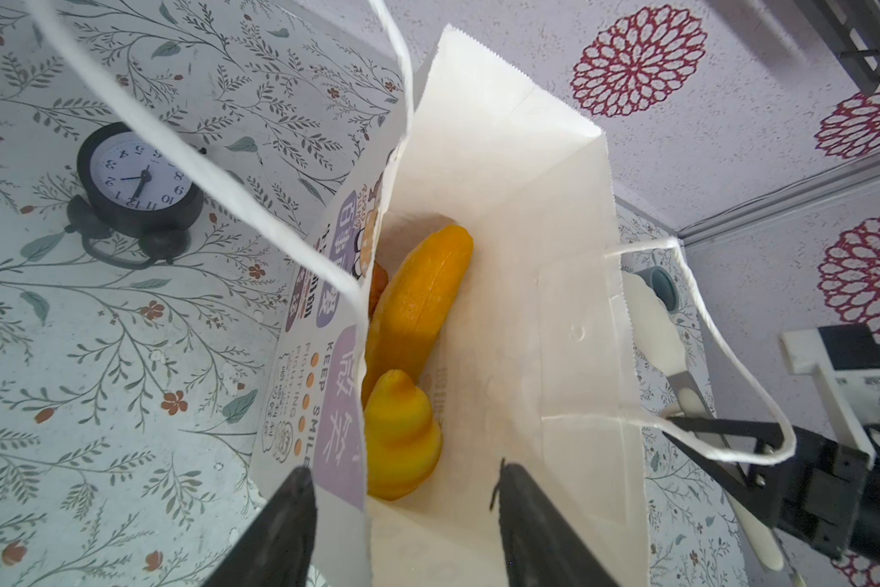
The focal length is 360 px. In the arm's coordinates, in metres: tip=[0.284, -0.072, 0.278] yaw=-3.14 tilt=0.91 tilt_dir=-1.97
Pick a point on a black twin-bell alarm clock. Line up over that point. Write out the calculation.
Black twin-bell alarm clock: at (142, 200)
Going straight down, the gripper lands at: (268, 441)
Offset right in the picture ≈ -0.127 m
Offset up in the picture ≈ 0.179 m
Picture right, in the arm's axes = (cos(yaw), sin(yaw)) = (cos(-3.14), sin(-3.14)) = (-1.000, -0.002)
Picture up, in the arm's axes = (-sin(yaw), cos(yaw)) = (0.002, -1.000)
Move = offset right * picture right + offset up * picture up = -0.127 * (-1.000, -0.002) + 0.179 * (0.002, -1.000) = (0.127, -0.179) m
Goal = tip + move = (0.284, -0.072) + (0.127, -0.179) = (0.411, -0.251) m
Distance to move = sqrt(0.127^2 + (-0.179)^2) = 0.219 m
Lined up already (within 0.02 m)? 0.219 >= 0.02, so no
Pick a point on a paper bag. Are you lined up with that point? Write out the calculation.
Paper bag: at (501, 165)
Going straight down, the gripper lands at: (268, 441)
Offset right in the picture ≈ 0.078 m
Offset up in the picture ≈ 0.145 m
Picture right, in the arm's axes = (cos(yaw), sin(yaw)) = (cos(-3.14), sin(-3.14)) = (-1.000, -0.002)
Picture up, in the arm's axes = (-sin(yaw), cos(yaw)) = (0.002, -1.000)
Move = offset right * picture right + offset up * picture up = 0.078 * (-1.000, -0.002) + 0.145 * (0.002, -1.000) = (-0.078, -0.145) m
Goal = tip + move = (0.284, -0.072) + (-0.078, -0.145) = (0.206, -0.217) m
Distance to move = sqrt((-0.078)^2 + (-0.145)^2) = 0.165 m
Lined up (within 0.02 m)? 0.165 >= 0.02, so no
